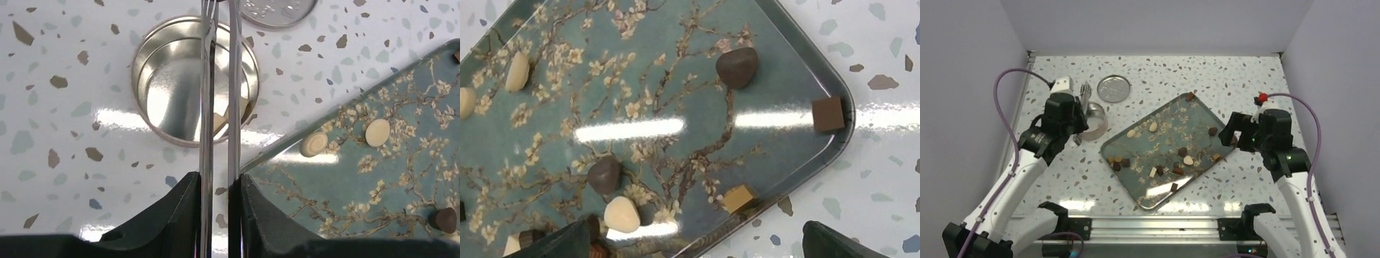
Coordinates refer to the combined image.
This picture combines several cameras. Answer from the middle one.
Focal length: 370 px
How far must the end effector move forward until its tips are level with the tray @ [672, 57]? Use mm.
214 mm along the approach axis.

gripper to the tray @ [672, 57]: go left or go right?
My answer: left.

